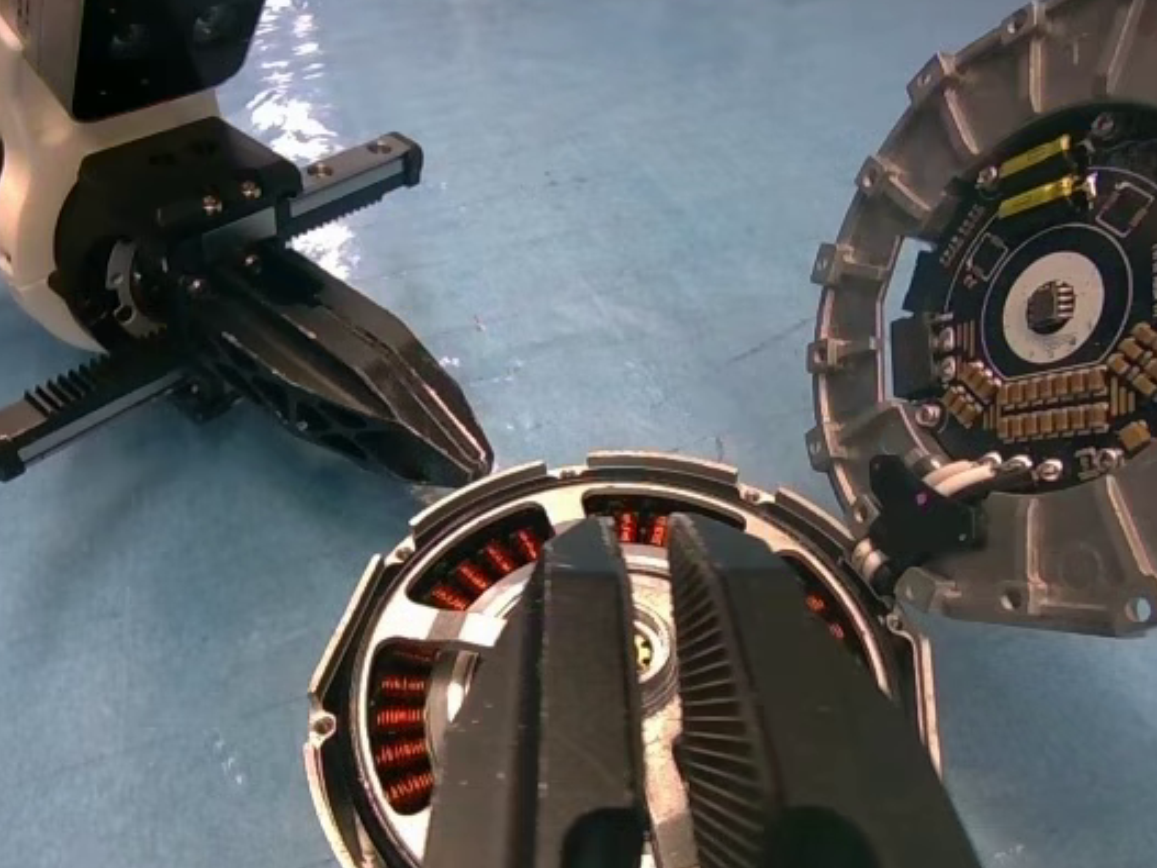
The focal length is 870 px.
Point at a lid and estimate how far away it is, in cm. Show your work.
Location: (1048, 469)
Edge pixels: (1031, 5), (1031, 622)
Size in pixels = 622 - 5 = 617 px
True size: about 8.5 cm
Depth = focal length * true size / size in pixels = 870 * 8.5 / 617 = 12.0 cm
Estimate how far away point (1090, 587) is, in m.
0.11
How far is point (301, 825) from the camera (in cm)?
15.1
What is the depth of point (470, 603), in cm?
14.7
